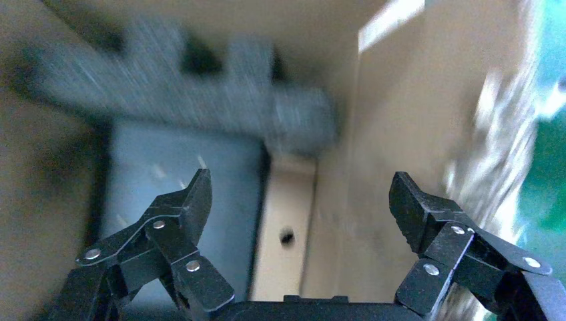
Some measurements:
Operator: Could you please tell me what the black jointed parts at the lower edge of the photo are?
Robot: They are the two fingers of the gripper that the camera is mounted on.
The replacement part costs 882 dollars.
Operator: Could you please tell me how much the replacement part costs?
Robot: 882 dollars
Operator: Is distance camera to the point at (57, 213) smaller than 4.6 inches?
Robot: No
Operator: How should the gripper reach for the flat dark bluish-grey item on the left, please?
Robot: Please move in slowly and grip it gently by an exposed edge, taking care not to bump the things around it.
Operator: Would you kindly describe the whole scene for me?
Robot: The camera looks past two open black gripper fingers at tan, cardboard-like surfaces that appear to enclose a few items. A flat dark bluish-grey item and a grey, notched piece are on the left, while something shiny and a green area are on the right. Much of the background is blurry.
